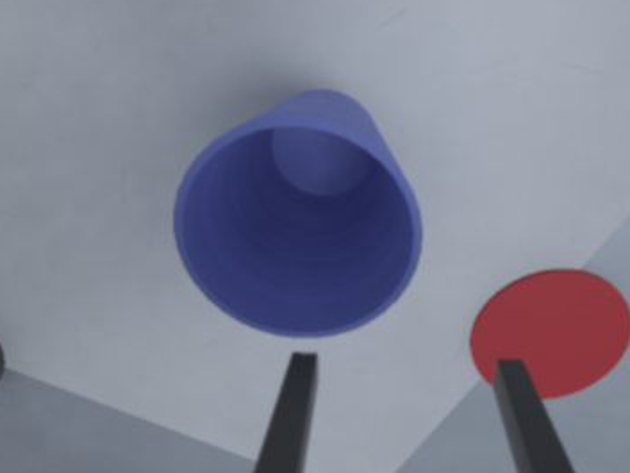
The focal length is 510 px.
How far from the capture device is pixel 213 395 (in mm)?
346

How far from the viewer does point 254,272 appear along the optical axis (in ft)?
0.67

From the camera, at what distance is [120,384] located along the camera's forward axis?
0.35m

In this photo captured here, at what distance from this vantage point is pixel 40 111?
0.27 metres

